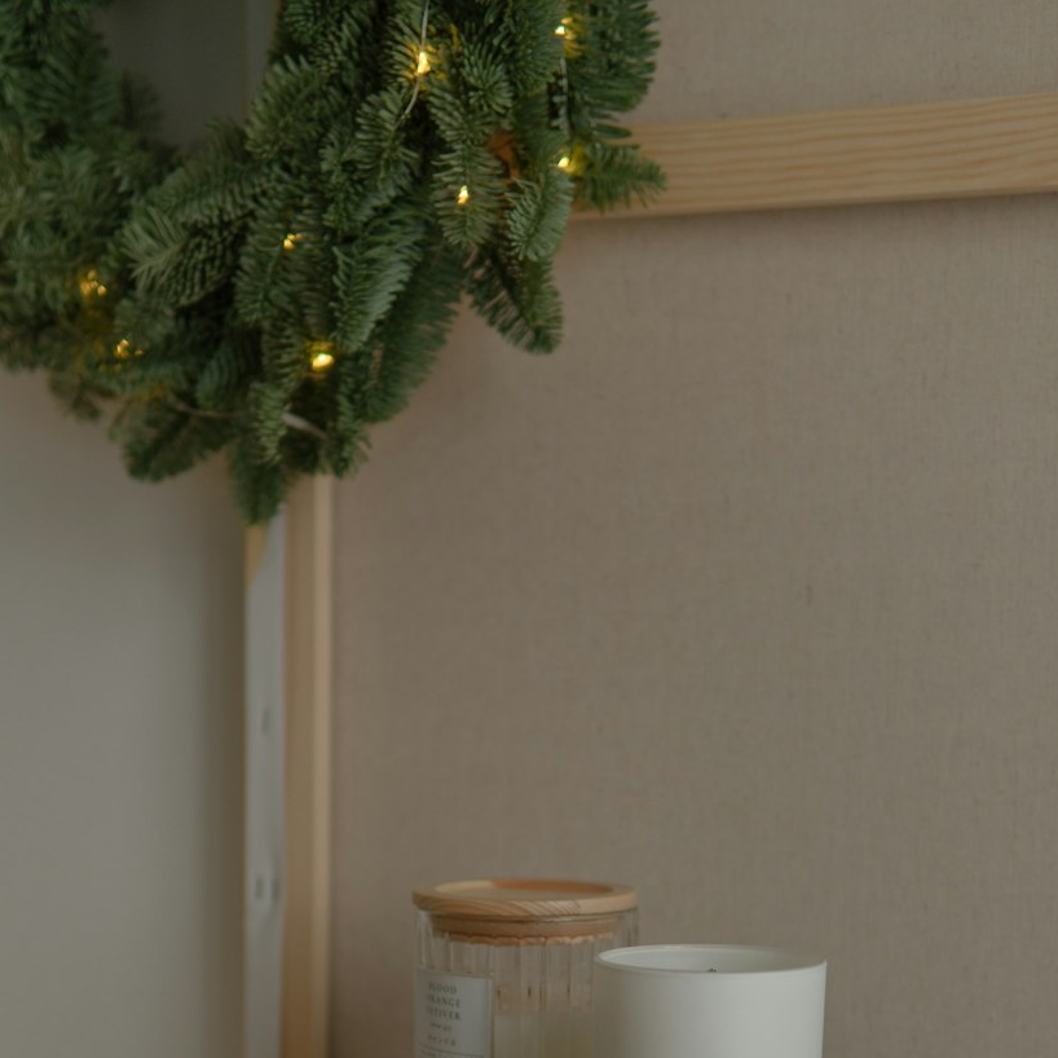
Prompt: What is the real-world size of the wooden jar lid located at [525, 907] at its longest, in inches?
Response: 3.1 inches.

